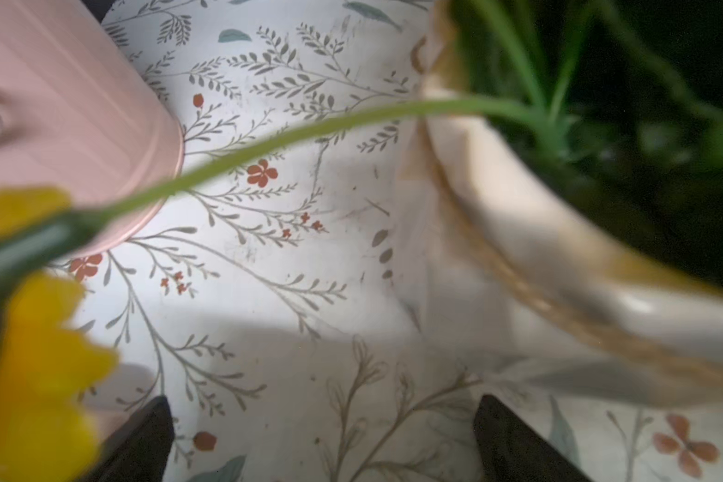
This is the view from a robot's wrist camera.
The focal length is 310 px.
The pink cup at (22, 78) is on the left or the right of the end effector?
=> Left.
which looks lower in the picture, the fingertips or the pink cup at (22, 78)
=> The fingertips.
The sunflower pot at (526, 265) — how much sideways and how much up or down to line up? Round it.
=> Right: 3 centimetres and up: 6 centimetres.
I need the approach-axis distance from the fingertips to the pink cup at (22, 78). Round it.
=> ~4 centimetres.
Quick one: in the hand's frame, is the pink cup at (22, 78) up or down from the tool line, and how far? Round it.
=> Up: 9 centimetres.
